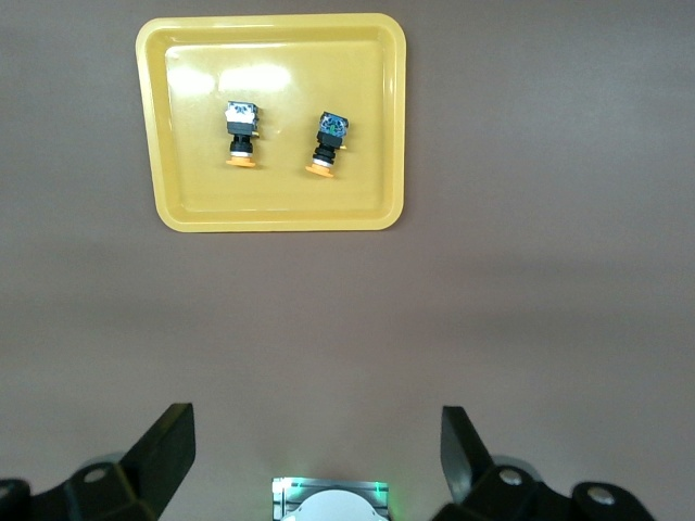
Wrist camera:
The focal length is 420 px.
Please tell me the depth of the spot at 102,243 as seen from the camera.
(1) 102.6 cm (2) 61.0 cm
2
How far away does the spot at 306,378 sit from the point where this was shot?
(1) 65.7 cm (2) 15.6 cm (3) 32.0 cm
1
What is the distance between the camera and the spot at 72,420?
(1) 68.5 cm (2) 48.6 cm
1
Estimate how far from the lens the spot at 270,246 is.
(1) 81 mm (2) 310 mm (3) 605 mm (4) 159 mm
3
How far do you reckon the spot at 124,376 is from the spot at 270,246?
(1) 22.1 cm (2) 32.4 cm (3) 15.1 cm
2
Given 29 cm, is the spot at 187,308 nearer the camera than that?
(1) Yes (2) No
2
